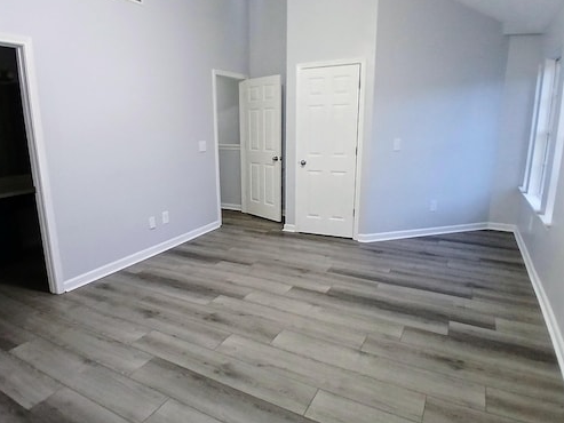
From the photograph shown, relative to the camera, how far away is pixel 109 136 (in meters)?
3.20

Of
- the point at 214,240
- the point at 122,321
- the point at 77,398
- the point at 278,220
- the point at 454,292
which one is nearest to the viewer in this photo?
the point at 77,398

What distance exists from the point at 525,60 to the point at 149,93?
4312mm

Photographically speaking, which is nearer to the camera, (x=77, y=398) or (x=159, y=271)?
(x=77, y=398)

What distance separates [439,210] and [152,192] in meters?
3.43

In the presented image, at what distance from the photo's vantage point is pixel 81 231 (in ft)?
10.0

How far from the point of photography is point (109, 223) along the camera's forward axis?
3.30m

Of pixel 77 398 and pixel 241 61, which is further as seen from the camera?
pixel 241 61

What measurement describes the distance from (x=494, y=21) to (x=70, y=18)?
4.38 metres

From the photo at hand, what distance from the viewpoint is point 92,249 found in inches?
125

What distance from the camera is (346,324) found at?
8.43 feet

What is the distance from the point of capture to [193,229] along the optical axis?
176 inches

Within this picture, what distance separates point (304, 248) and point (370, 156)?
50.9 inches

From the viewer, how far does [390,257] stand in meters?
3.82

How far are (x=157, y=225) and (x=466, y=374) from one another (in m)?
3.09

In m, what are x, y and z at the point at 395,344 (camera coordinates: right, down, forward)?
(0.71, 0.85, 2.35)

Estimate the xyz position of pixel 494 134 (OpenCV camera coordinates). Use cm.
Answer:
(258, -94, 452)

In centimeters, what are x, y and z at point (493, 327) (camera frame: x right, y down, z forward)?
(145, 80, 258)

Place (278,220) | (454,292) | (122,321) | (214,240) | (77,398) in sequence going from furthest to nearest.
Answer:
(278,220), (214,240), (454,292), (122,321), (77,398)

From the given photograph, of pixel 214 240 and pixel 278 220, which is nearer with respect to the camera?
pixel 214 240

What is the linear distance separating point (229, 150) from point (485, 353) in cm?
452

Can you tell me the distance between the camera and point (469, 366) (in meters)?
2.16

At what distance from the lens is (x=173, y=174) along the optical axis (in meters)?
4.04
